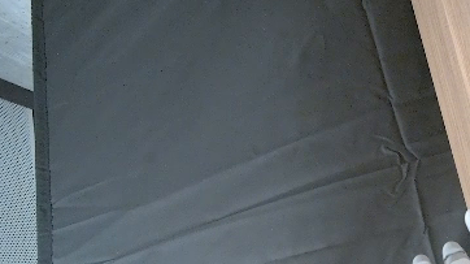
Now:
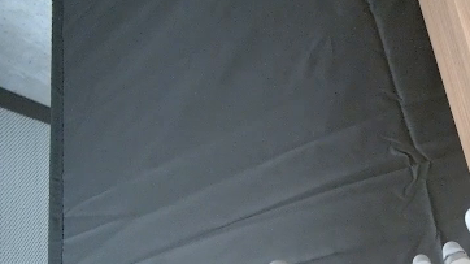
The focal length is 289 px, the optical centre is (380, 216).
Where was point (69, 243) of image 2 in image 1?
[59, 234]
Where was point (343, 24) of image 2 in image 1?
[336, 19]
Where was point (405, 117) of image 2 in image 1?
[396, 115]
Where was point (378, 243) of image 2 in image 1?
[368, 238]
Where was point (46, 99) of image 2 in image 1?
[24, 82]
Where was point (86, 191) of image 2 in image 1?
[75, 182]
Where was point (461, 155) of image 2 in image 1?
[449, 153]
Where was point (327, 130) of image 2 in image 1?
[320, 126]
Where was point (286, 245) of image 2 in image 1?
[279, 238]
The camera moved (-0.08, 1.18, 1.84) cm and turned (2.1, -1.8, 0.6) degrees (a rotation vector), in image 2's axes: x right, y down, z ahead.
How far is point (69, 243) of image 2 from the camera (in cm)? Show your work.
Match in image 1: (59, 234)
Lens distortion: small
Without the rotation = (59, 234) rotated by (-2.1, 1.8, -0.6) degrees = (78, 247)
Parallax in x = 78 - 69 = 9 px, too small to triangulate
Depth ≈ 59.5 cm
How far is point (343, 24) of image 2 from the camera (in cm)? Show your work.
Match in image 1: (336, 19)
Lens distortion: small, but non-square pixels can throw off triangulation
Depth ≈ 57.3 cm
